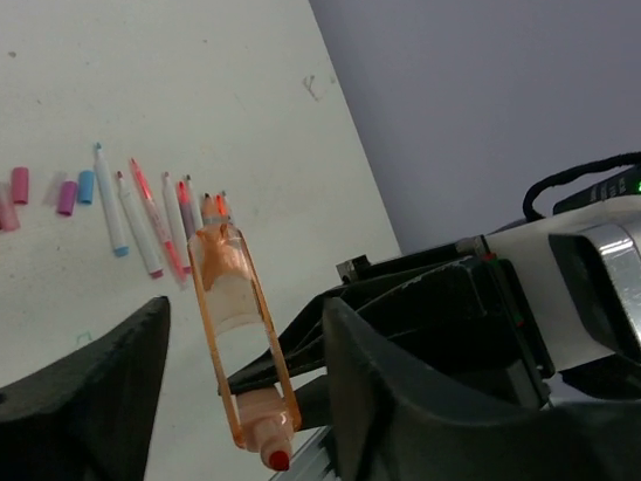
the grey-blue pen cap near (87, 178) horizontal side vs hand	Left
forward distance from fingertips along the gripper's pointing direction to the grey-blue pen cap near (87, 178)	23.6 cm
